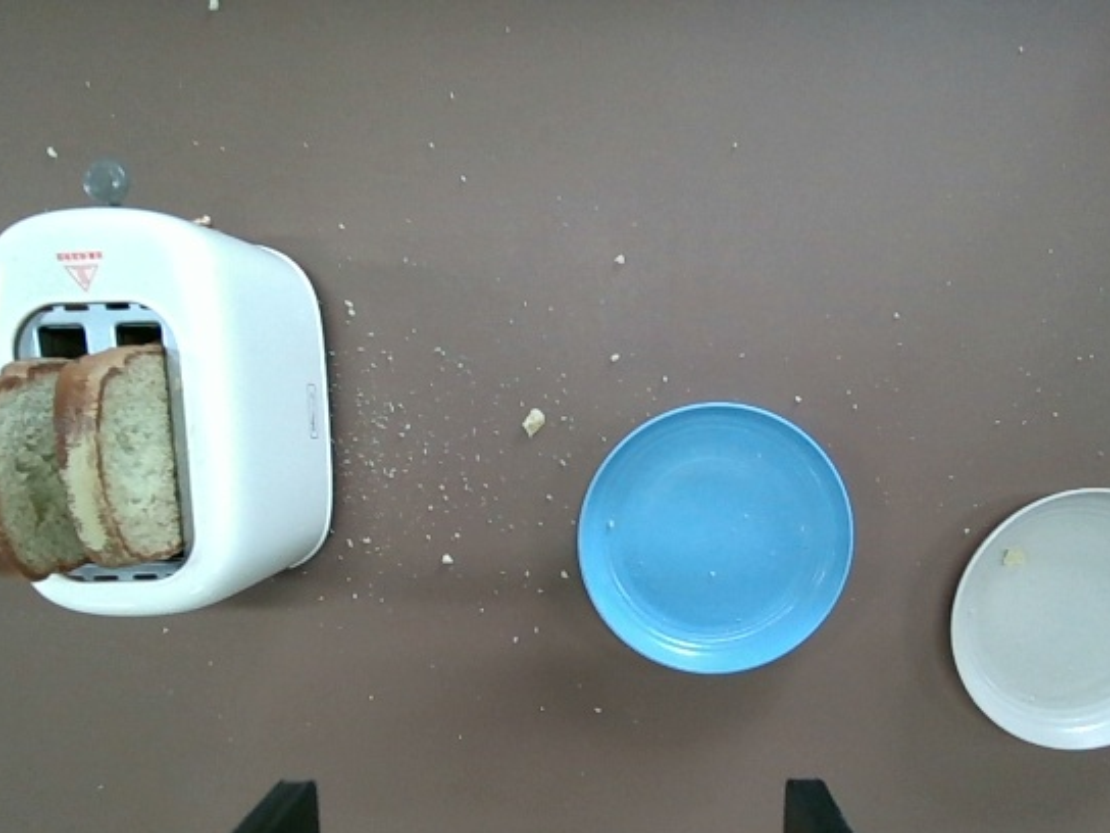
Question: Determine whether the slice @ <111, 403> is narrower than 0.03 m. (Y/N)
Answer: N

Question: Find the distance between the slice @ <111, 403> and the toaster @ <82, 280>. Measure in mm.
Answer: approx. 88 mm

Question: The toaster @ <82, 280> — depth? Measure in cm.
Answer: approx. 41.1 cm

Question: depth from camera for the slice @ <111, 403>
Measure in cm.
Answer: approx. 37.2 cm

